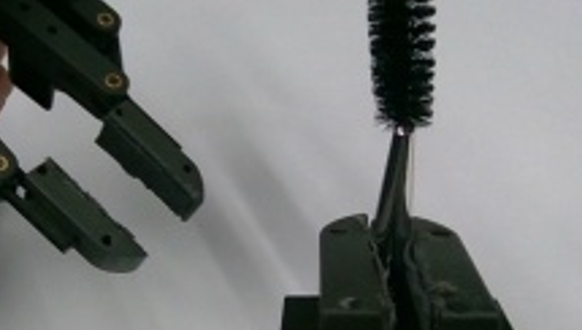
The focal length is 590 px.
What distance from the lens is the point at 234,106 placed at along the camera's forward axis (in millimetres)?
368

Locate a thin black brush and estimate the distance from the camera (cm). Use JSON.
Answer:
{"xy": [401, 17], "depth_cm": 9.1}

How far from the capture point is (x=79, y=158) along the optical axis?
36.4cm

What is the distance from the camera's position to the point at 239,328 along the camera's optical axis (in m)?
0.266

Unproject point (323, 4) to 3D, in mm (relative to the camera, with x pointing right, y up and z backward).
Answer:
(24, 112, -422)

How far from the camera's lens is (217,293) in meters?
0.281

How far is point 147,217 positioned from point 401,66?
25.2cm

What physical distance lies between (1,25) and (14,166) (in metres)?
0.056

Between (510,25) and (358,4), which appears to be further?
(358,4)

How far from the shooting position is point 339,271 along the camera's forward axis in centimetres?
8.5

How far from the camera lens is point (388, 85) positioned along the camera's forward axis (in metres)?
0.096

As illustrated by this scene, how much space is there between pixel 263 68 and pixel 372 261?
1.013ft

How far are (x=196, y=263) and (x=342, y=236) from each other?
8.18 inches

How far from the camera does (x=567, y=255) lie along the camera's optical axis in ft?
0.843

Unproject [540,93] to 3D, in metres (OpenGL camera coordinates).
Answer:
(0.140, 0.040, -0.327)

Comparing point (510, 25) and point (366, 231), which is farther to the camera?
point (510, 25)

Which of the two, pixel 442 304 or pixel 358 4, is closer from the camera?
pixel 442 304

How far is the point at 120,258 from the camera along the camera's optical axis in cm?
17.2
